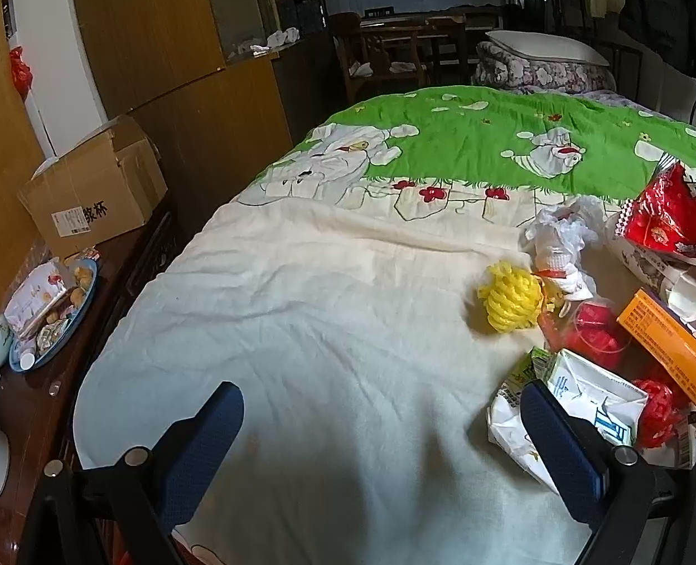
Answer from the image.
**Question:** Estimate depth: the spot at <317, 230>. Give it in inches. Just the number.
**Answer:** 13.2

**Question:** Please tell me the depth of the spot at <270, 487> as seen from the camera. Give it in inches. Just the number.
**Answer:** 6.8

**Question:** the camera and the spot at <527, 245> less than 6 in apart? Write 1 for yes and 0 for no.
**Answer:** 0

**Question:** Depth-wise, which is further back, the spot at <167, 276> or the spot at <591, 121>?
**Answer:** spot at <591, 121>

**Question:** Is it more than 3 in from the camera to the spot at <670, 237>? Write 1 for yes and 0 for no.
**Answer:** 1

